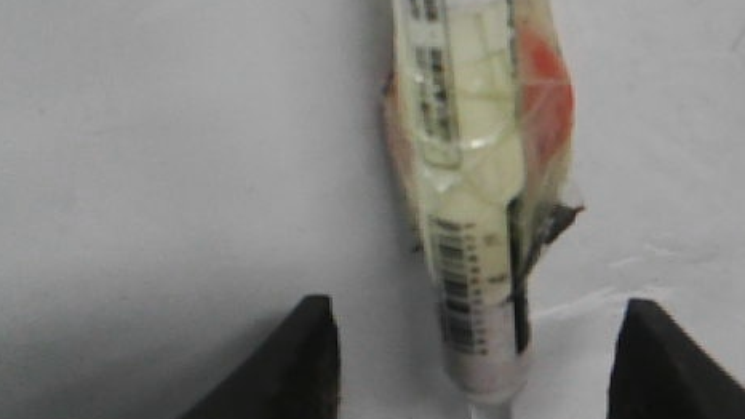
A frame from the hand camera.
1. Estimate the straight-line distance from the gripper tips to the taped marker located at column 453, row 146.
About 0.043 meters.
